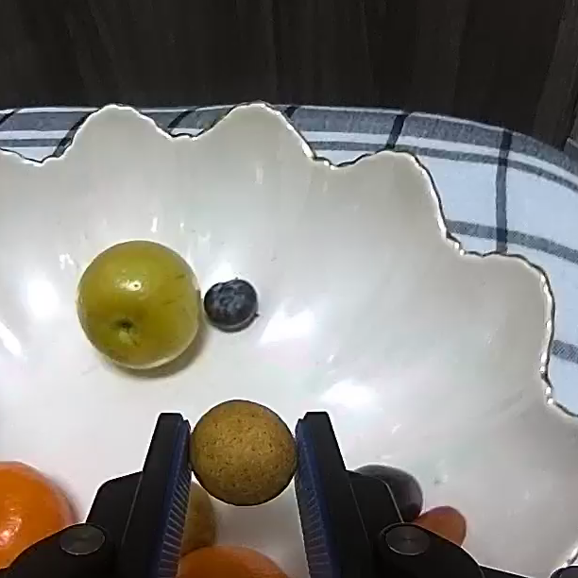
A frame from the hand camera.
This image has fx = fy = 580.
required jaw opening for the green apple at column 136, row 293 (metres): 0.046
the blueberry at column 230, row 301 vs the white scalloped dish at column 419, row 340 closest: white scalloped dish
